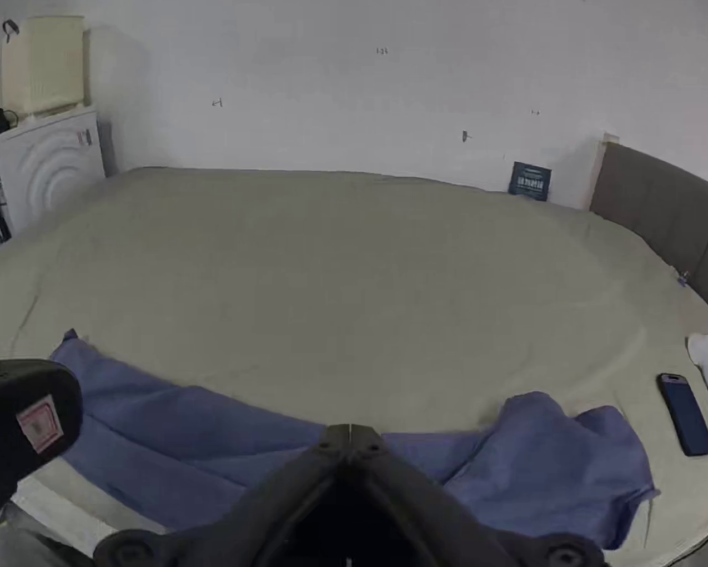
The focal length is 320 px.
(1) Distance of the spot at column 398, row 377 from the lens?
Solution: 33 cm
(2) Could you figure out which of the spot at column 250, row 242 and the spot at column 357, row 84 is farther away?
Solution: the spot at column 357, row 84
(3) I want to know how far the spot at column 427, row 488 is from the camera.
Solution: 7 cm
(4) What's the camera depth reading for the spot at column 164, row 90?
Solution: 103 cm
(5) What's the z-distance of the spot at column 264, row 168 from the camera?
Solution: 121 cm
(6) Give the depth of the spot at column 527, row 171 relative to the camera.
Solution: 111 cm
